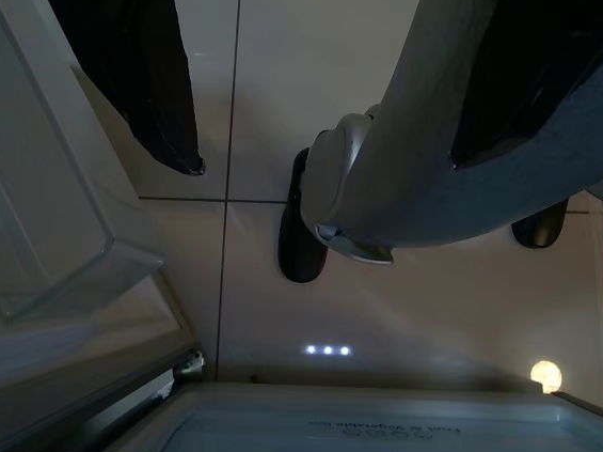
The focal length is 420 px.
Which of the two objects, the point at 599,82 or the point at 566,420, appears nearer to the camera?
the point at 599,82

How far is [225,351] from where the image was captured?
578 mm

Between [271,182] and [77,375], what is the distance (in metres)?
0.39

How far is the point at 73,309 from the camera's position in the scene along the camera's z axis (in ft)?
0.74

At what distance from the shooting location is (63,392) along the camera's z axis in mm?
246

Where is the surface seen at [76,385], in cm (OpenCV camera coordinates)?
(-14.3, 10.1, 26.2)

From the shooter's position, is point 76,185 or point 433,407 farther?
point 433,407

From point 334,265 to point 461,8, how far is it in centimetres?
50.5

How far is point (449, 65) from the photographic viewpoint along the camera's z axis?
11.7 cm

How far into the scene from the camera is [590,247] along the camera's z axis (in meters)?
0.60

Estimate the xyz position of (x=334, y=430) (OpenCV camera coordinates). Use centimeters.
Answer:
(3.5, 21.6, 44.5)

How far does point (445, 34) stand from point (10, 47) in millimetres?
205

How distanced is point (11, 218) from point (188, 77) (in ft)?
0.81

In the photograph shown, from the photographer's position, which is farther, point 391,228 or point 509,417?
point 509,417

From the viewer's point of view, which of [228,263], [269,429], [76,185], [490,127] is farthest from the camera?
[228,263]

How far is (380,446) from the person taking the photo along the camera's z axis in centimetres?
41.0

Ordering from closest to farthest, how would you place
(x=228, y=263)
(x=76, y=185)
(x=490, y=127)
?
(x=490, y=127) < (x=76, y=185) < (x=228, y=263)

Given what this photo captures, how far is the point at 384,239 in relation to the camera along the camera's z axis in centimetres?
24.0

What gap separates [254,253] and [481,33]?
0.52 meters

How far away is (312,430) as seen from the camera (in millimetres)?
446

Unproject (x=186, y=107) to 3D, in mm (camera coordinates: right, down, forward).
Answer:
(-28, -29, 103)

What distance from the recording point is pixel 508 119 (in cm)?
8.6

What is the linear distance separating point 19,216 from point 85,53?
25.5 centimetres
